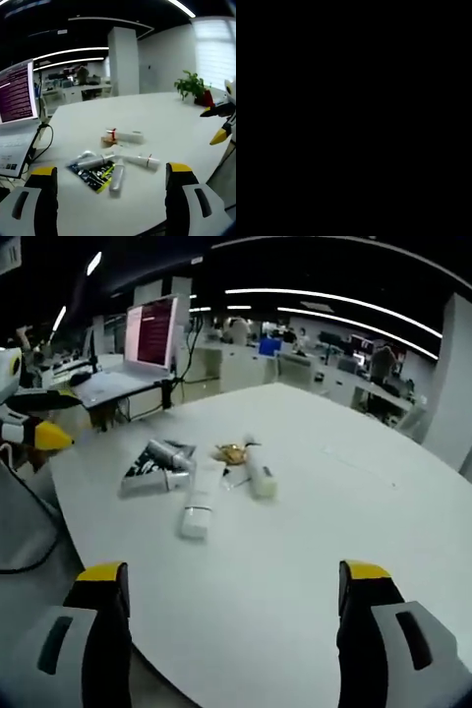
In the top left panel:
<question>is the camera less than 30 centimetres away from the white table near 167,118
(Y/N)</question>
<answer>N</answer>
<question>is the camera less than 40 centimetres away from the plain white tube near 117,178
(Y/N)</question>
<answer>Y</answer>
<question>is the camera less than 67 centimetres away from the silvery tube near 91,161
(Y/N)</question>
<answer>Y</answer>
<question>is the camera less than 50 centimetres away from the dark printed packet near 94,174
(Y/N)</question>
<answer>Y</answer>
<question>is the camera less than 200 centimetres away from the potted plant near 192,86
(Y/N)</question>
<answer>Y</answer>
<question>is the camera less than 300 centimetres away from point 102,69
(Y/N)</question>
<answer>N</answer>
